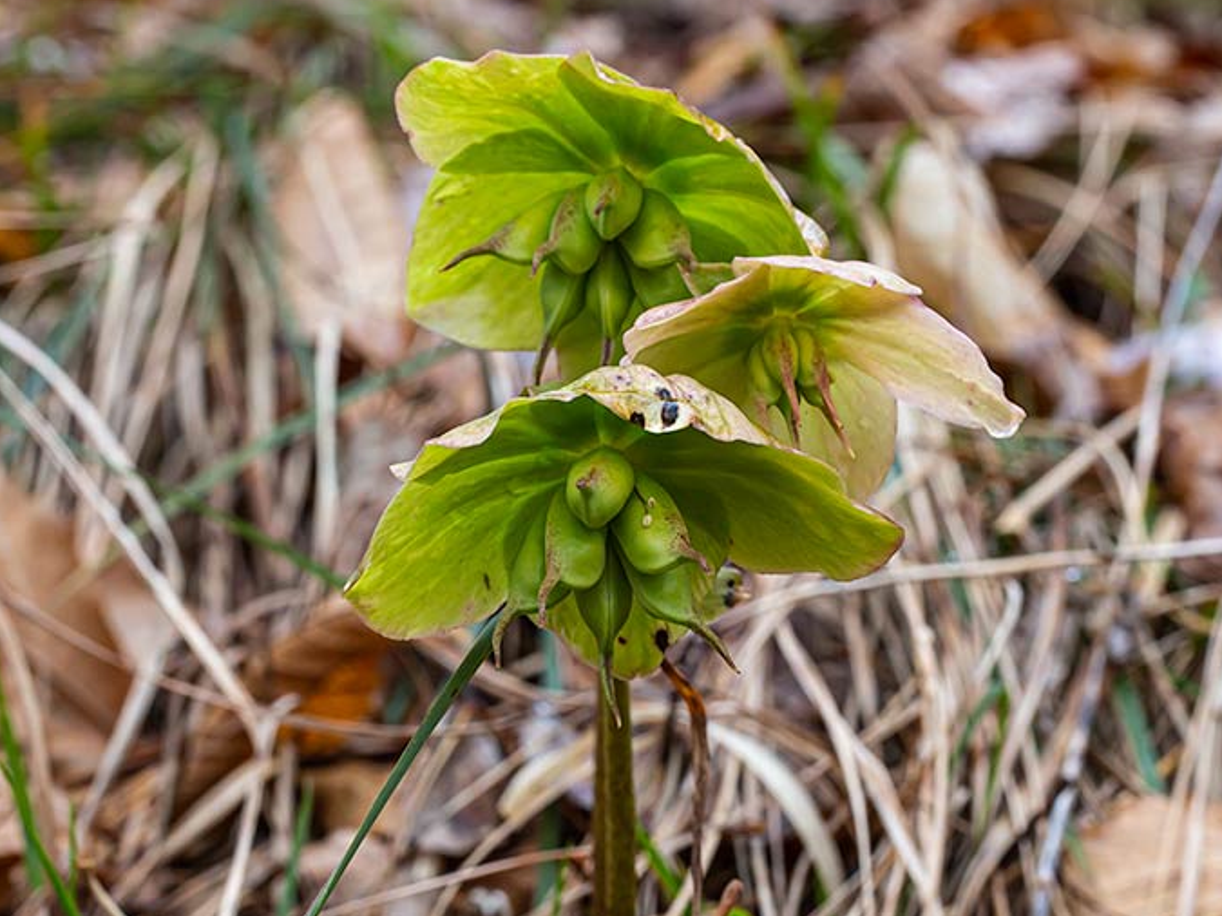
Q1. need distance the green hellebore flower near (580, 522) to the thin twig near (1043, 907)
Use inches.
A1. ~4.4 in

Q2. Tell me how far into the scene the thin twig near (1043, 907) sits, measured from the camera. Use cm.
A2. ~32.5 cm

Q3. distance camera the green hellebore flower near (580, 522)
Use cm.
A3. ~24.5 cm

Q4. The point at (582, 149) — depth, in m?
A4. ~0.260 m

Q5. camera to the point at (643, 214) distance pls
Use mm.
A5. ~258 mm

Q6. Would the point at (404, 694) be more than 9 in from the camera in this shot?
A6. Yes

